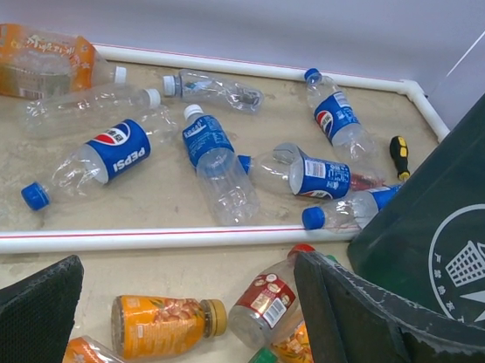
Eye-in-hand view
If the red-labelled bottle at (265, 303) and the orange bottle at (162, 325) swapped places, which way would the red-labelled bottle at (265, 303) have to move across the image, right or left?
left
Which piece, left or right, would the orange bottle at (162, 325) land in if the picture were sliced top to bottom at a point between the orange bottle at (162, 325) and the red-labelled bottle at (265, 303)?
left
